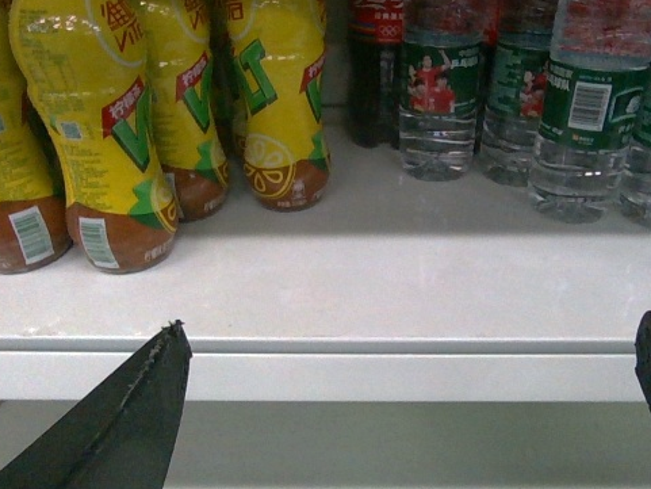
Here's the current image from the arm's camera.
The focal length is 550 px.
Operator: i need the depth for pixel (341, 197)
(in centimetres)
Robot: approx. 44.5 cm
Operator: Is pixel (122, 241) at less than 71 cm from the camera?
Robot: yes
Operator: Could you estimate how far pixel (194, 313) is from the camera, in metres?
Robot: approx. 0.326 m
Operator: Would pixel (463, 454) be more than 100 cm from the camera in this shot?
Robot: no
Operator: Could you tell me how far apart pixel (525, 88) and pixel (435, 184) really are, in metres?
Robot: approx. 0.107 m
